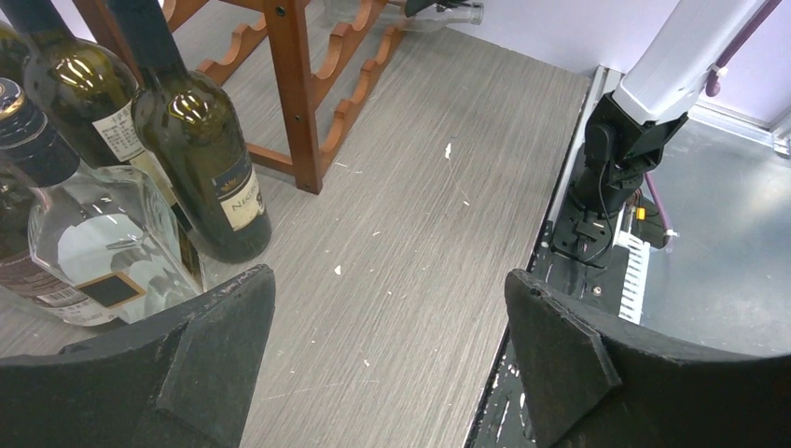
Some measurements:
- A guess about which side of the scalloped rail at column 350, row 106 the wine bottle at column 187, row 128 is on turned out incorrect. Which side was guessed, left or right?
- Right.
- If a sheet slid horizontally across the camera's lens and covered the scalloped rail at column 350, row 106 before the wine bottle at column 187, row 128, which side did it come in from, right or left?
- Right.
